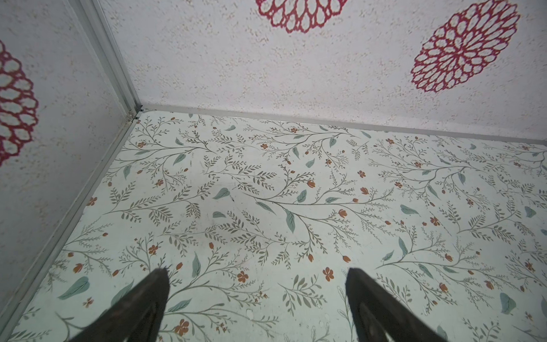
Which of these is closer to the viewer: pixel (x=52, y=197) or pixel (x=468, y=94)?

pixel (x=52, y=197)

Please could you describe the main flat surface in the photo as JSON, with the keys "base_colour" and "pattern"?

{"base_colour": "white", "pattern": "leafy branches and small flowers"}

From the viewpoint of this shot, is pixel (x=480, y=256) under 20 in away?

yes

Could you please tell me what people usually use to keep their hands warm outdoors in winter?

People usually wear gloves or mittens to keep their hands warm.

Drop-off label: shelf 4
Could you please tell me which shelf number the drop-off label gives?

The drop-off label gives shelf 4.

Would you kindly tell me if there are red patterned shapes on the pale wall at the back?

Yes, there are red petal-like designs on the pale back wall.

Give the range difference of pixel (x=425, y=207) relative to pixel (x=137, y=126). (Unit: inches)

-2.7 in

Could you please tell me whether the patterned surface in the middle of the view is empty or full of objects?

Empty

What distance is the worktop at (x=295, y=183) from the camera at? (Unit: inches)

14.8 in

